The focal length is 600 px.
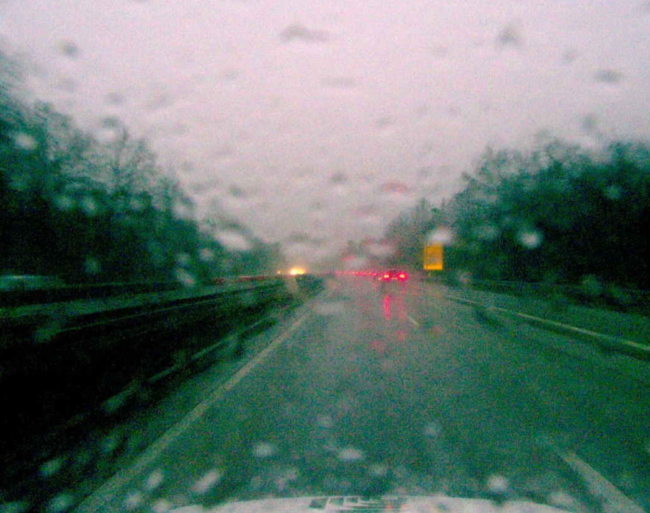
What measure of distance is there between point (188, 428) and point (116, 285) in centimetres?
453

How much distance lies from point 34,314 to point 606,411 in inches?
269

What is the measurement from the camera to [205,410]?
22.3ft

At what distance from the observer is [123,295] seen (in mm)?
10450

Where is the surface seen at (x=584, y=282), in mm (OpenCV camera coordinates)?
(11151, 1131, 25397)

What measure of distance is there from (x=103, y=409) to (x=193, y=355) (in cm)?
379

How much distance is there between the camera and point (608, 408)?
20.7 feet

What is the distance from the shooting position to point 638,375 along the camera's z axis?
8.12 meters

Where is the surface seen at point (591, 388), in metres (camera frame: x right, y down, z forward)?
(3.29, 1.61, 7.27)

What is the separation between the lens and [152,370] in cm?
872

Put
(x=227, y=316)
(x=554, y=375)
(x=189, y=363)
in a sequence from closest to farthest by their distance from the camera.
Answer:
1. (x=554, y=375)
2. (x=189, y=363)
3. (x=227, y=316)

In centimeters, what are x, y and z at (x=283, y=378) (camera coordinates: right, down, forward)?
(-60, 173, 861)

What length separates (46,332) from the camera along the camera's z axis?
305 inches

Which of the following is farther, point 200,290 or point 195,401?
point 200,290

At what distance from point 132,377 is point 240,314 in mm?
10919

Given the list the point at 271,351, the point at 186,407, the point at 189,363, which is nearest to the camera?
the point at 186,407

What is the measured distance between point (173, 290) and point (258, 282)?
11.9 m

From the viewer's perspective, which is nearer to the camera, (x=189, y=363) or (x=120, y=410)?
(x=120, y=410)

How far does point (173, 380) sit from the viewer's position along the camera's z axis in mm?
8809

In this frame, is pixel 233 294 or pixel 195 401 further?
pixel 233 294

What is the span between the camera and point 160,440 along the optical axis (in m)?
5.57

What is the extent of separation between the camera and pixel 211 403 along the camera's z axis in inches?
282

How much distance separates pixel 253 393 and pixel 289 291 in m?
29.6
